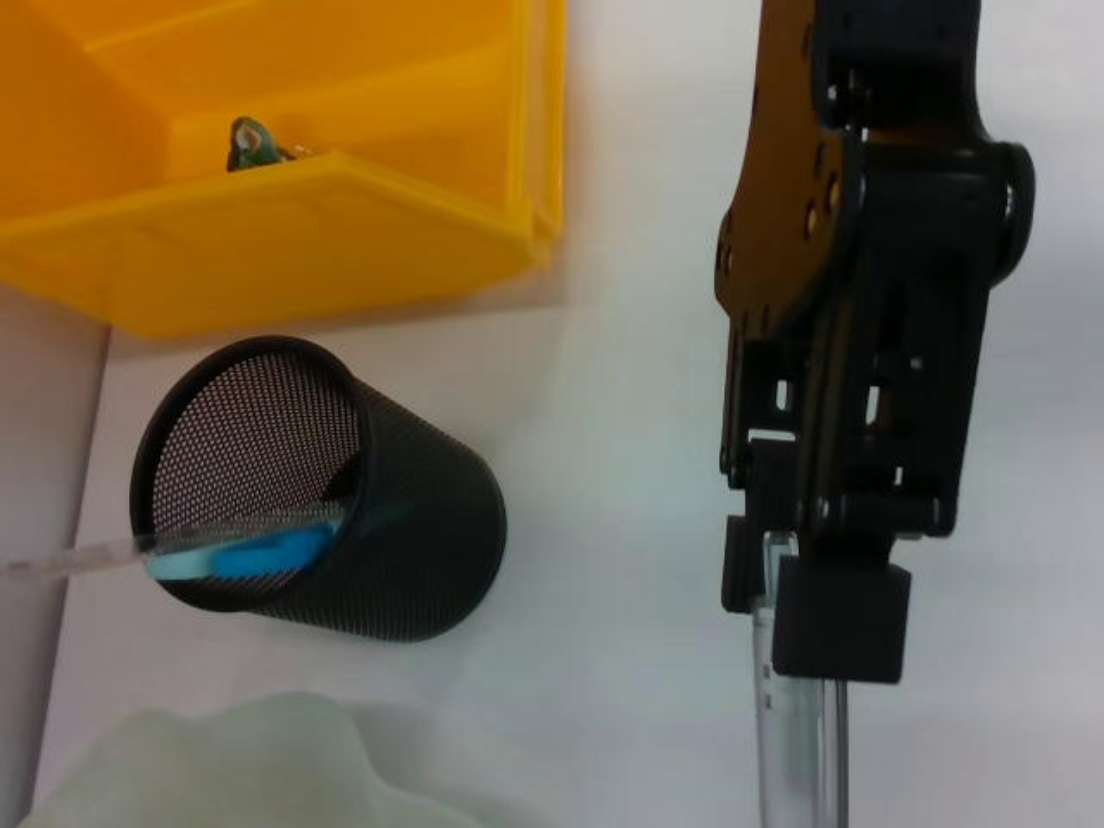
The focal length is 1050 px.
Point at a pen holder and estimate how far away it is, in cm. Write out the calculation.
Pixel: (269, 426)
Edge pixels: (137, 455), (505, 516)
Apparent span = √((505 - 137)² + (516 - 455)²) = 373 px
Physical span ≈ 12.7 cm
Distance from the camera = focal length × physical span / apparent span = 1050 × 12.7 / 373 = 35.8 cm
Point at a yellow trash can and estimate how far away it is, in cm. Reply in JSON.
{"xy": [423, 104], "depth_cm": 45.9}
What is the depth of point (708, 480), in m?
0.366
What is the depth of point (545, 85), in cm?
39.3
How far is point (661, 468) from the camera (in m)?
0.373
